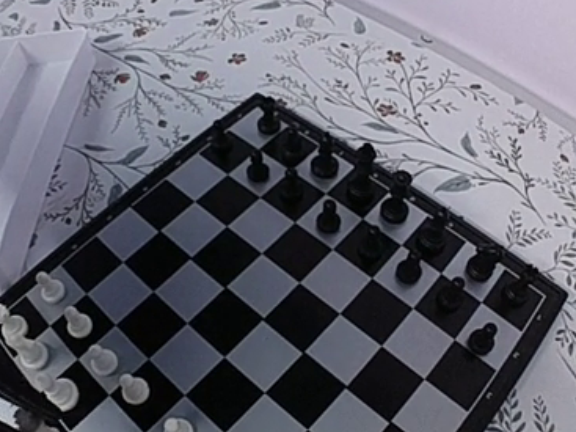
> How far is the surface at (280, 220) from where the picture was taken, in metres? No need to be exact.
0.35 metres.
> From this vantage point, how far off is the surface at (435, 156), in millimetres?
405 millimetres.
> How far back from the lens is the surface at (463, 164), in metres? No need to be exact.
0.40 metres.
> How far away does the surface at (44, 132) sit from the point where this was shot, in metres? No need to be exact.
0.38 metres.
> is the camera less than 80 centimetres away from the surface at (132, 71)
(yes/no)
Yes.
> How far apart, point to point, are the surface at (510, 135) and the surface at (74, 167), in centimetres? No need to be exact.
36 centimetres.
